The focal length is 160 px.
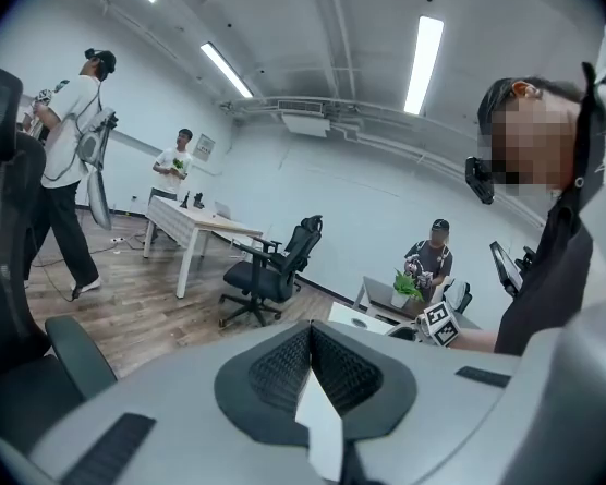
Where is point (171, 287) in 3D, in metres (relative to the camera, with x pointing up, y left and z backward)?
(-0.455, 1.321, -1.394)

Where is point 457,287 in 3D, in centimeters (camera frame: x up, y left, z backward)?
(-78.0, -260.6, -213.1)

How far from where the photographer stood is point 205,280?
1816 mm

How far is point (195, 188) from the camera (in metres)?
3.499

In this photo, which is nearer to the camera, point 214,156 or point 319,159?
point 319,159

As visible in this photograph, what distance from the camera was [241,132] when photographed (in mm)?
3754

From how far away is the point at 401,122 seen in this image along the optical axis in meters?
2.112

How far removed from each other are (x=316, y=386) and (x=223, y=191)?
4.350 meters

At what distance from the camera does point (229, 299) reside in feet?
5.043

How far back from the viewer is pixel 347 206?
9.509 feet

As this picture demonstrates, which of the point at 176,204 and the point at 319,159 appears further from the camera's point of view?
the point at 319,159

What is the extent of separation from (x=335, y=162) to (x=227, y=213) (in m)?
2.210

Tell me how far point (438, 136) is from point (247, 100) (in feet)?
13.060

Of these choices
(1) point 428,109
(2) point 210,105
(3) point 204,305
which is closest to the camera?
(3) point 204,305

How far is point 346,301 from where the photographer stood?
284.1cm

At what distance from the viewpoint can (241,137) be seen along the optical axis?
3.742 m

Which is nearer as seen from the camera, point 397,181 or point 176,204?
point 176,204

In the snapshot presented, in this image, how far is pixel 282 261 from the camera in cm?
252.8

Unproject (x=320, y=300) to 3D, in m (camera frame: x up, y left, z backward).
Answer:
(-0.953, -0.292, -2.627)

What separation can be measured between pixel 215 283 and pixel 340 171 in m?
2.789

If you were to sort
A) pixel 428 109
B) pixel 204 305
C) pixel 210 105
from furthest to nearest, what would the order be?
1. pixel 210 105
2. pixel 428 109
3. pixel 204 305

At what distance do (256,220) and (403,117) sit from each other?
345.3cm

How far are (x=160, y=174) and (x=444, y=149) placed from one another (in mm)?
4583
